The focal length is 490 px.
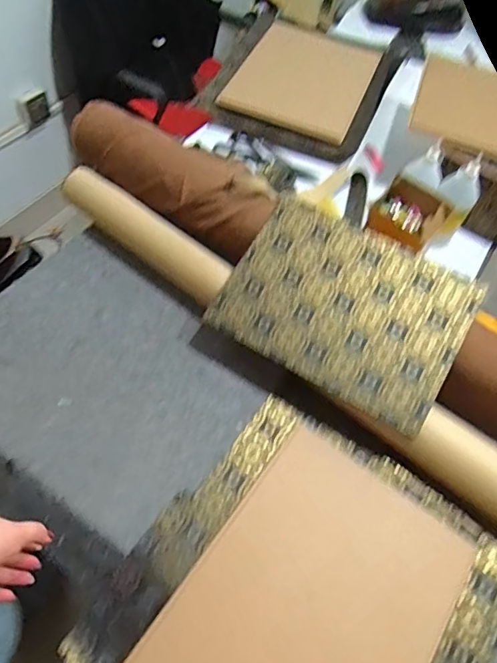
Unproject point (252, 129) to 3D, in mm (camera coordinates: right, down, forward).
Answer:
(10, -450, 1101)

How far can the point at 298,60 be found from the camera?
3.936 ft

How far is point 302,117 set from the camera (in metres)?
1.09

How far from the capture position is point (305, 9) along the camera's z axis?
5.666ft

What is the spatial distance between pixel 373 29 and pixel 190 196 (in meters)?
0.86

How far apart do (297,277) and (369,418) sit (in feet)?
0.82

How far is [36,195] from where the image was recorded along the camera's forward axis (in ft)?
5.87

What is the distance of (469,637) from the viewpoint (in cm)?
65.8

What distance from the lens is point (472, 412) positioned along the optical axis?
2.614 ft

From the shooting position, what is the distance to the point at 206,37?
1.74 metres

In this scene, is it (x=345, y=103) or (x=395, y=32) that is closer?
(x=345, y=103)

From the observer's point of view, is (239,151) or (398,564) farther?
(239,151)

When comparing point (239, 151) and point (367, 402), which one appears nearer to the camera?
point (367, 402)

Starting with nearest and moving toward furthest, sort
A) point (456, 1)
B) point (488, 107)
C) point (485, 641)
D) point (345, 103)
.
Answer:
point (485, 641)
point (488, 107)
point (345, 103)
point (456, 1)

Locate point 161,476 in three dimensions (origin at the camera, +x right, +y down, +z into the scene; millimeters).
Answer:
(-129, 215, 737)

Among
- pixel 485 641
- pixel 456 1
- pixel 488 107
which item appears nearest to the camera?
pixel 485 641

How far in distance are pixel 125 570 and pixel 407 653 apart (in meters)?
0.39

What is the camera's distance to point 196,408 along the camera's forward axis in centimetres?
79.4

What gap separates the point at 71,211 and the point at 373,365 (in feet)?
4.73

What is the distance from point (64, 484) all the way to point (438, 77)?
3.373ft

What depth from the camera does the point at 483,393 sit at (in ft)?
2.57

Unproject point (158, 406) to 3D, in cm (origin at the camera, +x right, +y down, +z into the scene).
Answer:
(-14.4, 12.0, 79.1)

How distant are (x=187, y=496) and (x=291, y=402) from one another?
0.719 ft
